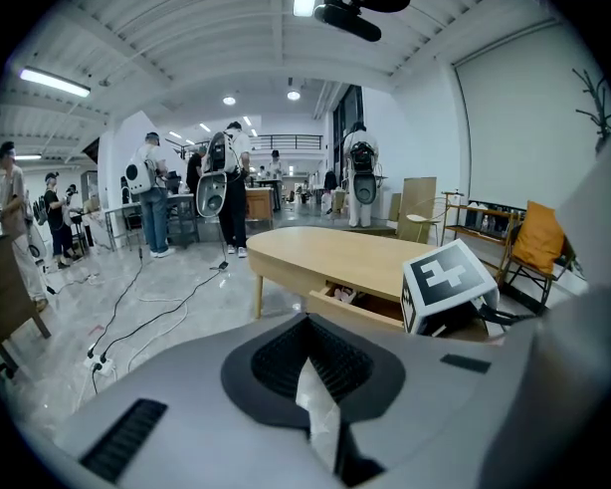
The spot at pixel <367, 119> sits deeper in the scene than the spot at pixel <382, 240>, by 201 centimeters.
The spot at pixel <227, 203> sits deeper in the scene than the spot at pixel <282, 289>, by 44 centimeters.
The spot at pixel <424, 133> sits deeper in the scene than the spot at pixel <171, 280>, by 37 centimeters.
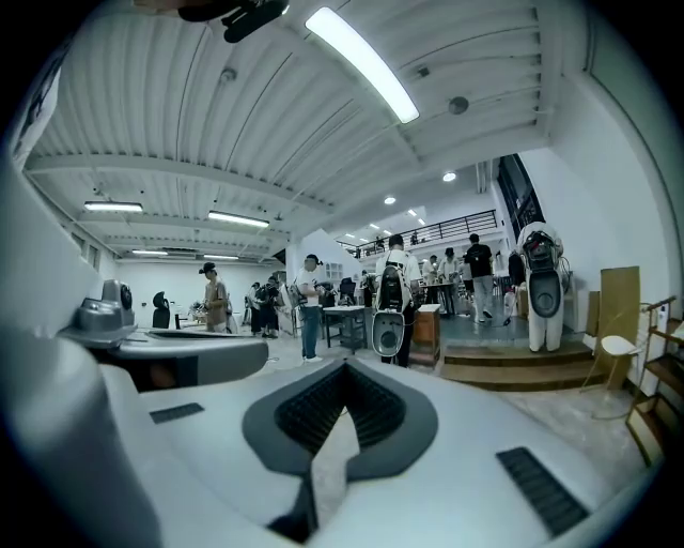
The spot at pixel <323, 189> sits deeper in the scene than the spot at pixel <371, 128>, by 120 centimeters.
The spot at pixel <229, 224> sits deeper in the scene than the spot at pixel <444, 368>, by 173 centimeters.
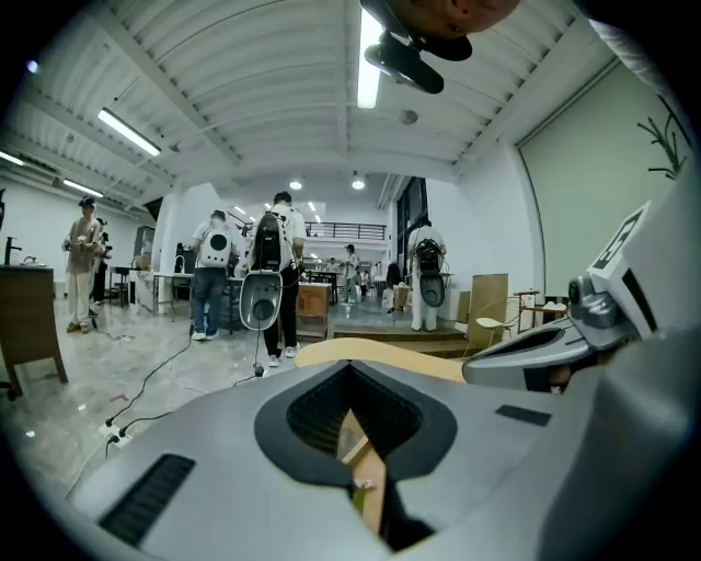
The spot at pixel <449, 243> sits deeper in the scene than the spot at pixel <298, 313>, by 78 centimeters.
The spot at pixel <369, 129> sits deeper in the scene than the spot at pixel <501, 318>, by 31 centimeters.
